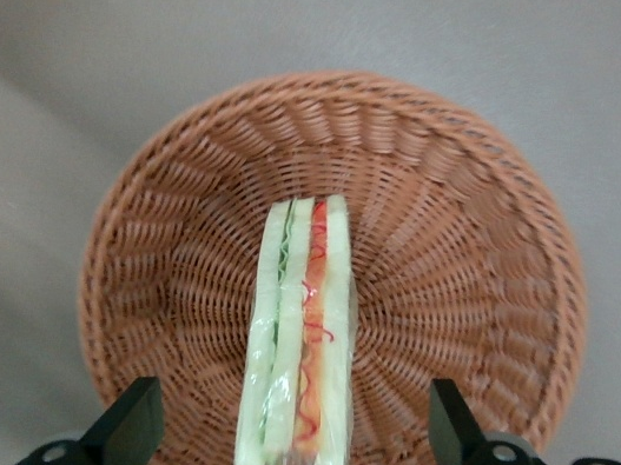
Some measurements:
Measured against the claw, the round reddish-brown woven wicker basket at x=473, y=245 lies right.
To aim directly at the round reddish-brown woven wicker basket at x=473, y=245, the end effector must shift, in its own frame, up.
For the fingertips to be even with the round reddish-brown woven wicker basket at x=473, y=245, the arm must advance 13.2 cm.
